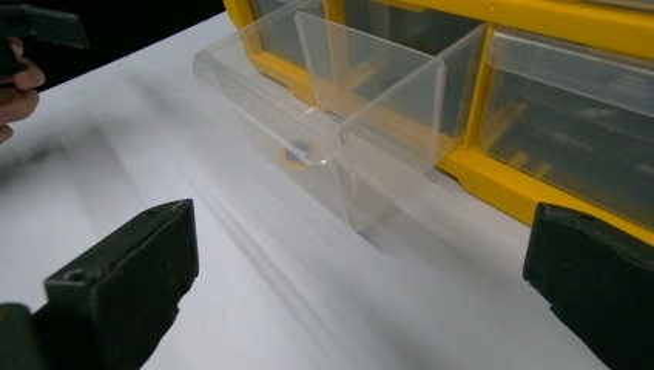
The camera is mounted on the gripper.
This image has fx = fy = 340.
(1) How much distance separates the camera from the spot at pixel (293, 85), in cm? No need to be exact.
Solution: The estimated depth of the spot at pixel (293, 85) from the camera is 26 centimeters.
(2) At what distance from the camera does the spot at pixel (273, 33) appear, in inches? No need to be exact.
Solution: From where the picture was taken, the spot at pixel (273, 33) is about 9 inches away.
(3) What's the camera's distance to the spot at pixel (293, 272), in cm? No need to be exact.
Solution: From the lens, the spot at pixel (293, 272) is about 21 centimeters away.
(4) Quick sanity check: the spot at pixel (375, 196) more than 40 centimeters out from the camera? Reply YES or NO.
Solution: NO
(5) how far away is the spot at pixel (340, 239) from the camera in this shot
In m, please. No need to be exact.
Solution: From the viewpoint of this photo, the spot at pixel (340, 239) is 0.22 meters away.
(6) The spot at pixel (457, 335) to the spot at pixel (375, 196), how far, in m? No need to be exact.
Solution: In the real scene, the spot at pixel (457, 335) and the spot at pixel (375, 196) are separated by 0.08 meters, point to point.
